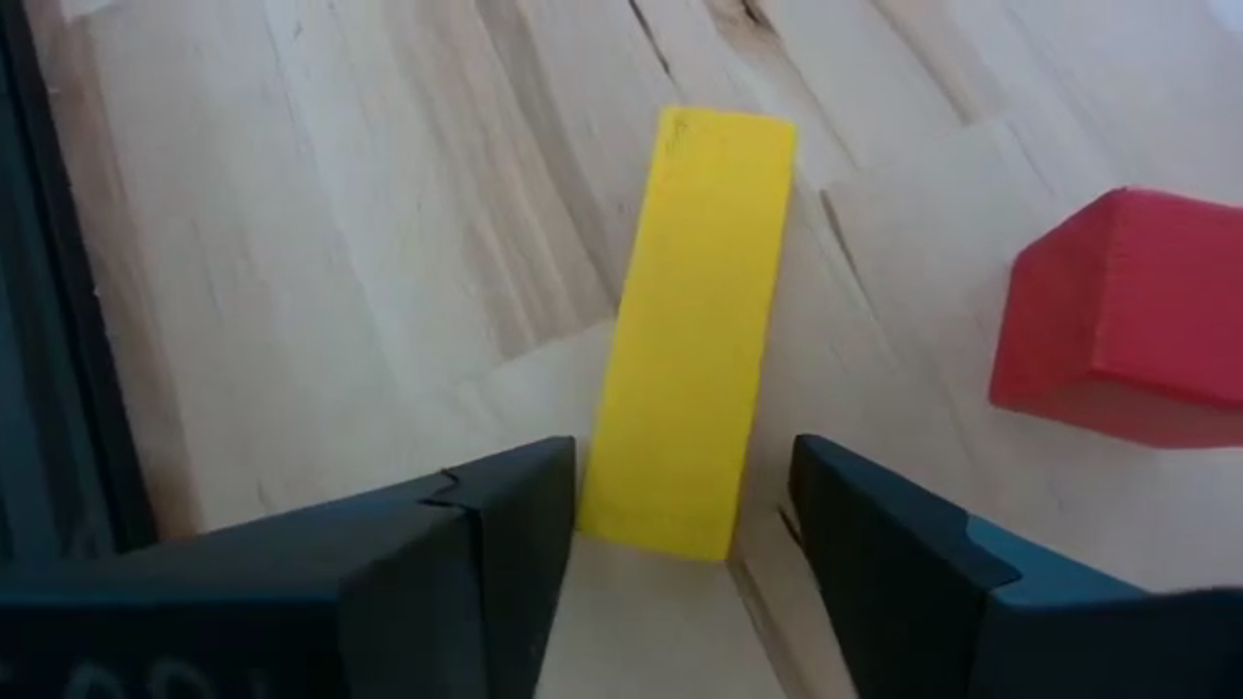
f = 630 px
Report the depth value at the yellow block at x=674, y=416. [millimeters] Around 94 mm.
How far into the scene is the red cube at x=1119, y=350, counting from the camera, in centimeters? The red cube at x=1119, y=350 sits about 8.2 cm away.
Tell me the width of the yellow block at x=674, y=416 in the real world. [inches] That'd be about 0.9 in.
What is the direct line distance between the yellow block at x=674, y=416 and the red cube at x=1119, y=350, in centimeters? Around 6.0 cm, point to point.
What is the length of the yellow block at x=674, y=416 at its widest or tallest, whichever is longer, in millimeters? About 70 mm.
